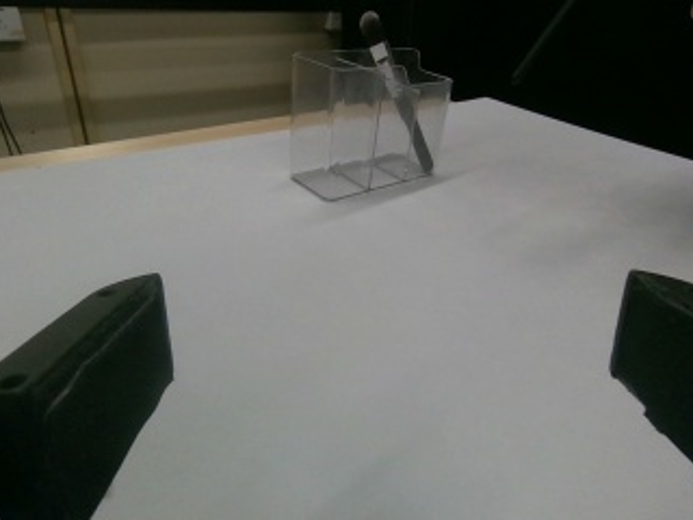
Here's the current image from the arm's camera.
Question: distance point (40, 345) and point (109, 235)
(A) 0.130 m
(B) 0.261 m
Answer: (B)

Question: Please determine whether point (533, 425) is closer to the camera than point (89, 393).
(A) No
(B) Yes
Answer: (A)

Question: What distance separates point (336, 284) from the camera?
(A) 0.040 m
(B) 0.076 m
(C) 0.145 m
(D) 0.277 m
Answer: (D)

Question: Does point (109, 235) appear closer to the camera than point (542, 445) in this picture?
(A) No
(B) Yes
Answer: (A)

